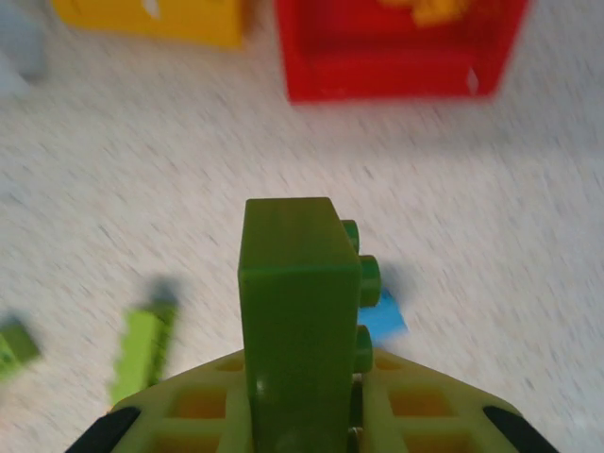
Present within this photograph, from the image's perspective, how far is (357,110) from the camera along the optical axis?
24.4 cm

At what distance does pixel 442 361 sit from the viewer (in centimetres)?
23.9

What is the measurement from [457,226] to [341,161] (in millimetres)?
86

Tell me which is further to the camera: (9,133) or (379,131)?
(9,133)

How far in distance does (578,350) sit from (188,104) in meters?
0.303

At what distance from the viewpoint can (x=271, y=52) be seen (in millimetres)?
250

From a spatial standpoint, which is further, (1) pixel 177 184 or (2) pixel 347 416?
(1) pixel 177 184

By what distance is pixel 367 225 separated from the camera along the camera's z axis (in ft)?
0.799

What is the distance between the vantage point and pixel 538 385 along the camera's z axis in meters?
0.233

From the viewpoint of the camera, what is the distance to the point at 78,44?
26.3 cm

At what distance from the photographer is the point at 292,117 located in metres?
0.248

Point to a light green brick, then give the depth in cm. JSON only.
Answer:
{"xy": [142, 351], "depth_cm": 22.5}

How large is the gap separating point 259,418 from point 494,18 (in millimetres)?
215

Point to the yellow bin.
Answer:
[151, 14]

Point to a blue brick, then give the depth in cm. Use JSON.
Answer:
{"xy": [385, 319], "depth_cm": 21.2}

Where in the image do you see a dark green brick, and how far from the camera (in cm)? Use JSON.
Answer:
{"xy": [298, 302], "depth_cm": 5.6}

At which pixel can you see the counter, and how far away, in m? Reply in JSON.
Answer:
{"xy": [490, 235], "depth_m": 0.236}

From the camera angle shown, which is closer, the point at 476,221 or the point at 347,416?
the point at 347,416

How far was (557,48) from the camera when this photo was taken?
0.232 m

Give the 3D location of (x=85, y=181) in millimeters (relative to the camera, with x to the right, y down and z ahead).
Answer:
(-156, -35, 263)

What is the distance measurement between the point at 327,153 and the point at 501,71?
10.9 centimetres

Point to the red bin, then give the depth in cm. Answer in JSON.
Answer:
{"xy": [396, 66], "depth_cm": 20.0}

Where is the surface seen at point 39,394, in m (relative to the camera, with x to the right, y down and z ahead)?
(-0.193, 0.119, 0.267)
